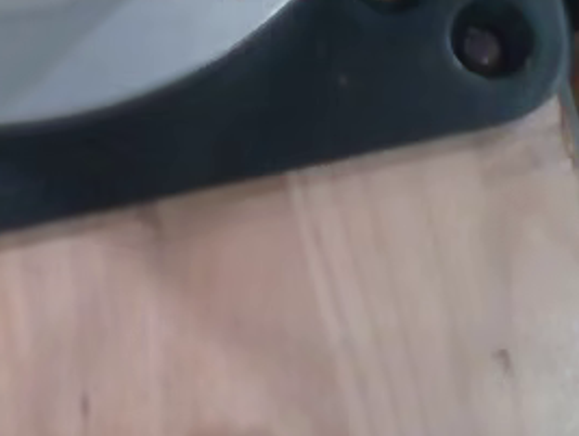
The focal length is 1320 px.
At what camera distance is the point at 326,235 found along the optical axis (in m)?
0.190

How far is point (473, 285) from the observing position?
0.193 metres

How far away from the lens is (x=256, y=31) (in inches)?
6.78

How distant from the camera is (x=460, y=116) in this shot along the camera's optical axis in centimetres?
19.0

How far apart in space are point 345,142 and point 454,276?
2.5 cm

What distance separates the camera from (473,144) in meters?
0.194

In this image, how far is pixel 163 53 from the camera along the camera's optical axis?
0.543ft

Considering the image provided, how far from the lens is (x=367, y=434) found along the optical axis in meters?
0.189

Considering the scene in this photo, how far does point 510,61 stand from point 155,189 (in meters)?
0.056

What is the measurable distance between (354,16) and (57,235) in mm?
52

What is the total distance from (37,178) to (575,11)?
84mm

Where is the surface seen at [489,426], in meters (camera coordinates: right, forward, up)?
(0.028, 0.192, -0.029)

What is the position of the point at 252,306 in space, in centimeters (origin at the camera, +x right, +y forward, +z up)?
(-0.5, 18.8, -1.3)

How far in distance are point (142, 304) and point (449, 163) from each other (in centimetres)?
4.9

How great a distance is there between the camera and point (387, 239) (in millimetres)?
192

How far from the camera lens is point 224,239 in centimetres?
18.8

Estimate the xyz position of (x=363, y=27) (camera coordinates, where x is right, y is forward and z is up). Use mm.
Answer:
(10, 180, 26)

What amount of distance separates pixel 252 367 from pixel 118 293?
0.022 meters
